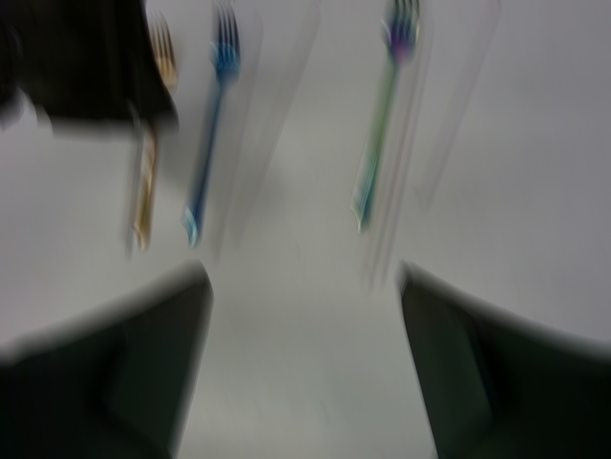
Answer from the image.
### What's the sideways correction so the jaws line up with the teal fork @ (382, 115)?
Right by 6.6cm

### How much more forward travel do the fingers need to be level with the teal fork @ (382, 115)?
19.7cm

